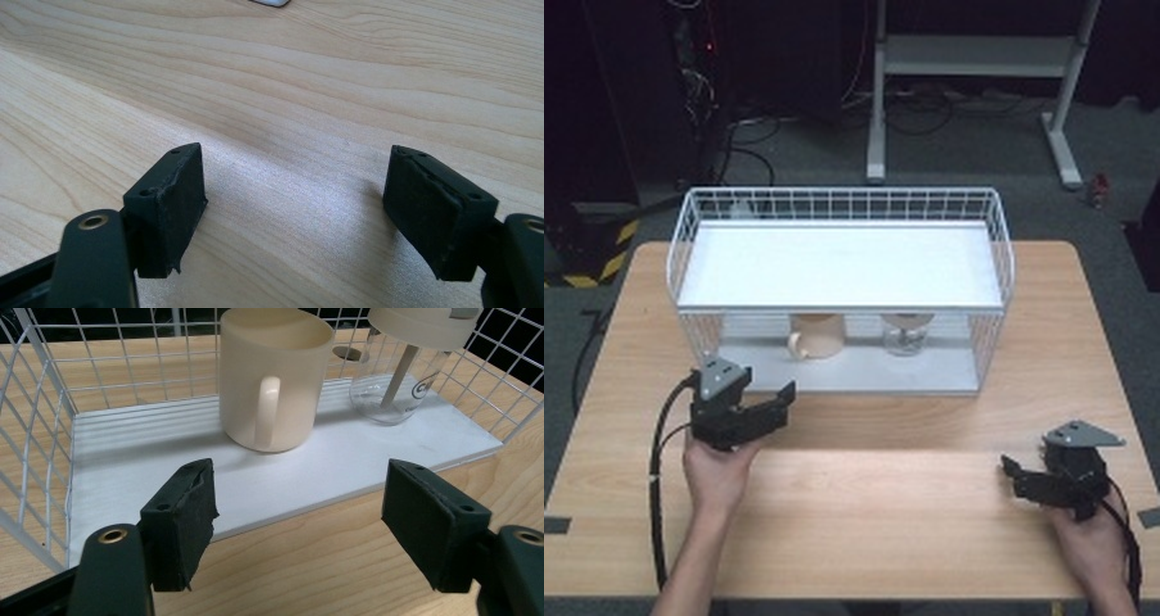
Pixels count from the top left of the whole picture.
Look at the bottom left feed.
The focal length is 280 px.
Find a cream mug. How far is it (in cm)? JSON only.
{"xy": [273, 375], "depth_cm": 17.9}
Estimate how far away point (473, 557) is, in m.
0.068
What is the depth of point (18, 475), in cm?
20.9
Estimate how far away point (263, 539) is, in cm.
20.0
